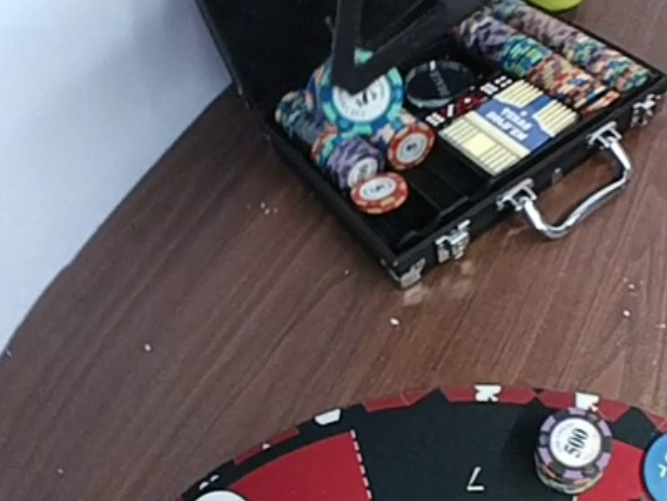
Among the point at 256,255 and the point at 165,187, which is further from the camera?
the point at 165,187

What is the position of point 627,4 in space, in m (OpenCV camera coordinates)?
(0.327, -0.282, 0.530)

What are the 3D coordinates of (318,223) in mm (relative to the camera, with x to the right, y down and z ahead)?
(-11, -20, 423)

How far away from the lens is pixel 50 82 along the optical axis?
1.341 feet

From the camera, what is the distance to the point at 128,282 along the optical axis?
1.418 ft

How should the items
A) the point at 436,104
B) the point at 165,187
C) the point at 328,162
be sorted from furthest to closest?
the point at 165,187 → the point at 436,104 → the point at 328,162

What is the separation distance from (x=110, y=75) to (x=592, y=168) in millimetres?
413

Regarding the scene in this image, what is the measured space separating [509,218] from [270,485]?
0.24m

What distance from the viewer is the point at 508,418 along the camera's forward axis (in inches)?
11.81

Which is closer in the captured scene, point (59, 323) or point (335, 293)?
point (335, 293)

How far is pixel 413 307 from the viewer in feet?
1.19

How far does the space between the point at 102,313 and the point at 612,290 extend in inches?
14.82

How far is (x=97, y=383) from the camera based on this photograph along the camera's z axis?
0.38 metres

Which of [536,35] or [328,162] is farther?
[536,35]

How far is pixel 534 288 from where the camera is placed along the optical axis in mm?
350

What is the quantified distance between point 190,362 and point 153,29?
0.30m

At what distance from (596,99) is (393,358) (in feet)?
0.83

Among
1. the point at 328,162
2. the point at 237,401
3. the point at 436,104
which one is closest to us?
the point at 237,401

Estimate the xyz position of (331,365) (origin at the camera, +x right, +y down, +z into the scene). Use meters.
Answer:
(-0.001, 0.072, 0.350)

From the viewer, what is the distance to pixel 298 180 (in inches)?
17.99

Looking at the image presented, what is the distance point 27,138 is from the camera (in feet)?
1.33

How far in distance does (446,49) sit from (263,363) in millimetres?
336

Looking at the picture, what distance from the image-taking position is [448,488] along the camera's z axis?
0.932 ft
